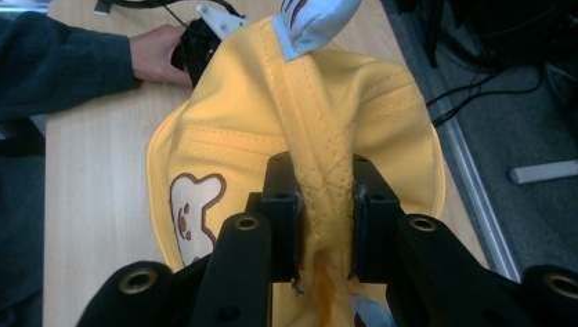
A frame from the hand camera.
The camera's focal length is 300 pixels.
Q1. Please tell me the depth of the surface at (x=329, y=31) as seen from the camera. (in millimetres)
A1. 91mm

Q2. Distance from the surface at (x=213, y=31) to the surface at (x=15, y=135)? (in millimetres)
A2. 463mm

Q3. So how far away from us is the surface at (x=83, y=272) in this picture? (in millimetres)
A3. 360mm

Q4. Any idea how far the surface at (x=465, y=159) is from the surface at (x=83, y=272)? (in millimetres)
A4. 1373mm

Q5. How long would a straight line from the surface at (x=239, y=225) to the surface at (x=501, y=169) be? (in millimetres)
A5. 1562mm

Q6. Checking: how far is the surface at (x=501, y=169) from my camera right now? (in millimetres)
A6. 1316mm

Q7. Tell me how far into the scene the surface at (x=465, y=159) sits, measured from the camera. (in millimetres)
A7. 1284mm

Q8. What distance is the surface at (x=213, y=31) from the camera at? (in millimetres)
A8. 351mm

